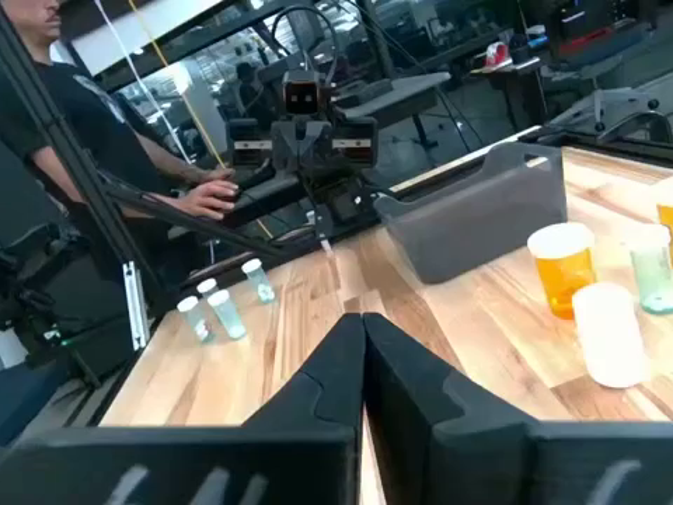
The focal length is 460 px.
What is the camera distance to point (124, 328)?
2.574 feet

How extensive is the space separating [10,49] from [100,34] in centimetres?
321.4

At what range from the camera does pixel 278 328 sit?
1.810 feet

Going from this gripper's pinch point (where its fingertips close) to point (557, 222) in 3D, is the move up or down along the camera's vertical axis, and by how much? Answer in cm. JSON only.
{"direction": "up", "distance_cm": 5.1}

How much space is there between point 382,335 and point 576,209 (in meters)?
0.510

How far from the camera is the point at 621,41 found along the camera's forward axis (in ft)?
6.827

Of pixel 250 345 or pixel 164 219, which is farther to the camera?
pixel 164 219

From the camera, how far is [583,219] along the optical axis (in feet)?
1.624

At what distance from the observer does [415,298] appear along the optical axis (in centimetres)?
48.8

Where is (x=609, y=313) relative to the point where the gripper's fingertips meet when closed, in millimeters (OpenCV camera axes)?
(152, 18, 160)

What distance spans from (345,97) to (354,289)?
750mm

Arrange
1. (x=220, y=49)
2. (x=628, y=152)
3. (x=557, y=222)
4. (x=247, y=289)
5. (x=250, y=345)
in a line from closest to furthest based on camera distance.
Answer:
(x=557, y=222) < (x=250, y=345) < (x=628, y=152) < (x=247, y=289) < (x=220, y=49)

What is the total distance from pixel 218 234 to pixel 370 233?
24.8 cm

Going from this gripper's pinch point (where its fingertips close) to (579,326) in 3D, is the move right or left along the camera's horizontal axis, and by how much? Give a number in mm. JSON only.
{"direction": "right", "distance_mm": 145}

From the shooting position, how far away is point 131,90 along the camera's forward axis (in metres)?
3.400

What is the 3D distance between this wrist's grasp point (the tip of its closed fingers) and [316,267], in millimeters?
576

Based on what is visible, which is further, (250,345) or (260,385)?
(250,345)

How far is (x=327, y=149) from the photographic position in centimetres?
57.2

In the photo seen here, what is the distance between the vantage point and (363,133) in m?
0.586

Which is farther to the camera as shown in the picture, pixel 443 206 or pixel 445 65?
pixel 445 65

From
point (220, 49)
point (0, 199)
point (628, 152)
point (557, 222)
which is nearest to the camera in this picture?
point (557, 222)

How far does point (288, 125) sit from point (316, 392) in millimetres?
516

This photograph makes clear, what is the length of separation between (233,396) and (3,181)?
2854 mm

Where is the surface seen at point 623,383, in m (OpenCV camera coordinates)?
(0.179, 0.082, 0.286)

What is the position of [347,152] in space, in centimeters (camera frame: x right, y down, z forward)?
(1.3, -13.0, 59.2)

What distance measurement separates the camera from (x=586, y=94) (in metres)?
3.306

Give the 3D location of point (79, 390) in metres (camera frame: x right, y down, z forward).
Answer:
(-1.549, 0.831, 2.671)
